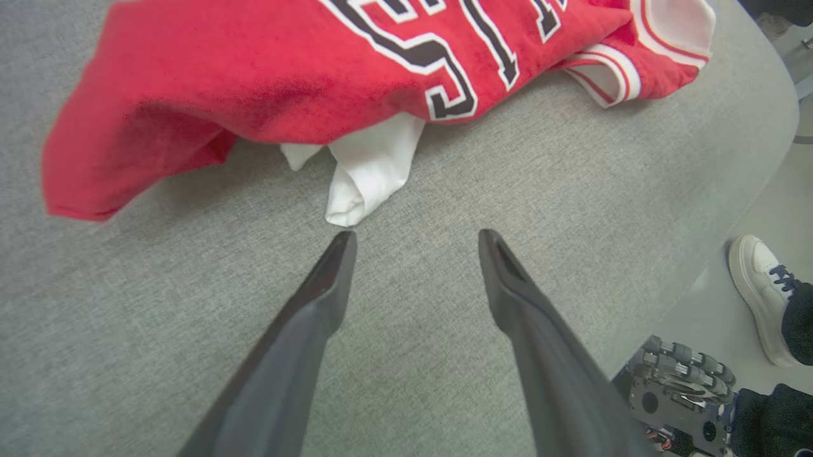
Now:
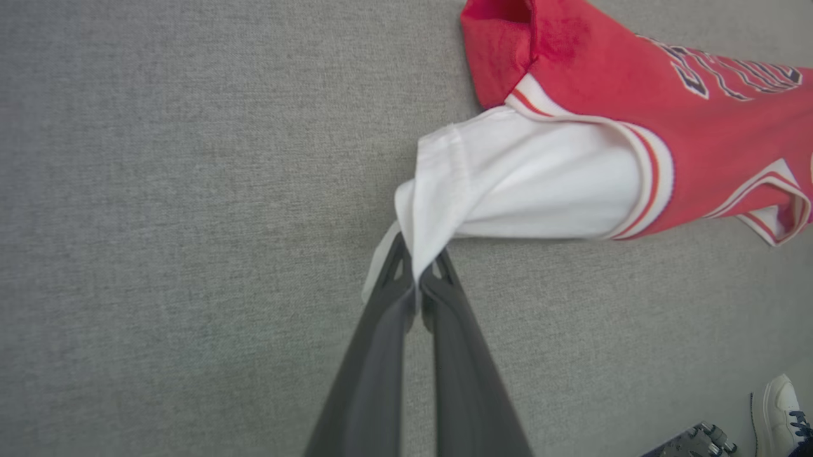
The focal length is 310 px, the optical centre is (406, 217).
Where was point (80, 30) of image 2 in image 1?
out of view
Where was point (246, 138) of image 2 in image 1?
out of view
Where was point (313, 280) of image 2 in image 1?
out of view
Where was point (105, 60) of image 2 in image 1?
out of view
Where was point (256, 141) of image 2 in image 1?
out of view
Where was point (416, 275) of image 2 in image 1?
moved
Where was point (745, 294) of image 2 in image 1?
[556, 253]
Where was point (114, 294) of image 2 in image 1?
out of view
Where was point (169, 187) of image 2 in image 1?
out of view
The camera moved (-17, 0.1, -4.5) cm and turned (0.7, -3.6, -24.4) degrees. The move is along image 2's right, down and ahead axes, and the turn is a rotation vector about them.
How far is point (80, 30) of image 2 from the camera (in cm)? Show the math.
Match in image 1: out of view, so can't triangulate
Depth by eye: about 12.7 cm
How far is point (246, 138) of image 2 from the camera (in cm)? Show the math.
Match in image 1: out of view, so can't triangulate
Depth by eye: about 13.7 cm
